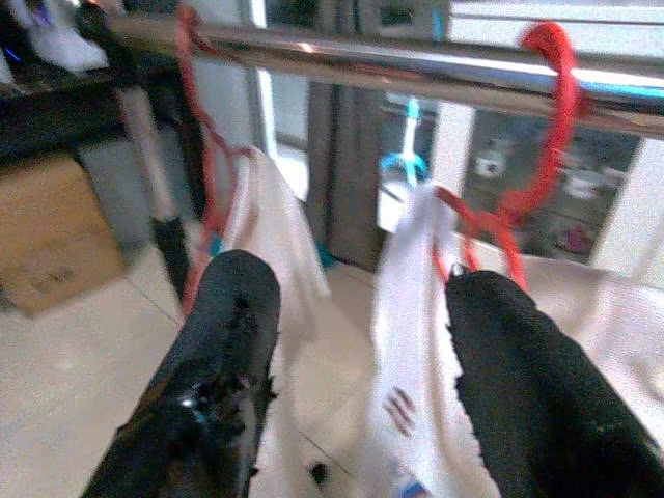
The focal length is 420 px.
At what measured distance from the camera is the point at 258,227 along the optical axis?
0.431 meters

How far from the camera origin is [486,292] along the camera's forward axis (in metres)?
0.089

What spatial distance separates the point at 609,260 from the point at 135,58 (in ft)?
2.327

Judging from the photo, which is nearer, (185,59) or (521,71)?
(521,71)

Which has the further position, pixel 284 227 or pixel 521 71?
pixel 284 227

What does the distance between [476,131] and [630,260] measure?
1.051 feet

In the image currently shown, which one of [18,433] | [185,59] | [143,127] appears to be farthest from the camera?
[18,433]

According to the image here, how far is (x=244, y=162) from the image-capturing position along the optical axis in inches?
16.33

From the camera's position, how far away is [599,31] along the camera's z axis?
0.530m

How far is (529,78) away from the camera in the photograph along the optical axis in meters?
0.165

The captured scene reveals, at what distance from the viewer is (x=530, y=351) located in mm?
69

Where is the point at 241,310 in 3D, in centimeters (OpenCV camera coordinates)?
(-1.6, 1.2, 7.7)

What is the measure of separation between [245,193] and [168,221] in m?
0.083

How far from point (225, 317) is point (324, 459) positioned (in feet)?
3.342

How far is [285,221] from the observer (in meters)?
0.487

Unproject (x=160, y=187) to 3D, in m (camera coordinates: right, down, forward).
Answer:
(-0.166, -0.055, 0.408)

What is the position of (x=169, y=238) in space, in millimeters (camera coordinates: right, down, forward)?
(-161, -5, 420)

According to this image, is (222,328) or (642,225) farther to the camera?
(642,225)

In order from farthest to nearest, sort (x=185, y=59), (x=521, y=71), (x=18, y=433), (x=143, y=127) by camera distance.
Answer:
1. (x=18, y=433)
2. (x=143, y=127)
3. (x=185, y=59)
4. (x=521, y=71)

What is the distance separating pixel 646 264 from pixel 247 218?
59.8 centimetres

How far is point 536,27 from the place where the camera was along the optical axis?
16.5 cm

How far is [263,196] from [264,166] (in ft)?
0.104

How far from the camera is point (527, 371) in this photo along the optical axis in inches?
2.67
